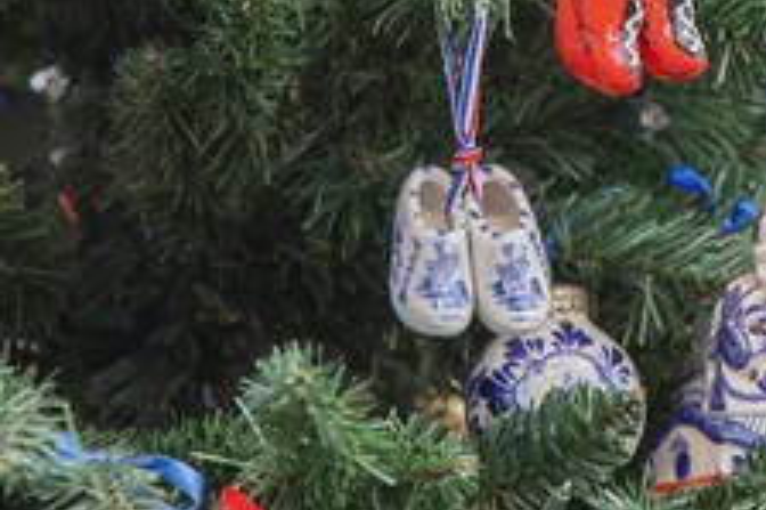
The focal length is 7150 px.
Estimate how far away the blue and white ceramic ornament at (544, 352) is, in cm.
242.9
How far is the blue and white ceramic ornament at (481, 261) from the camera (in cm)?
239.9
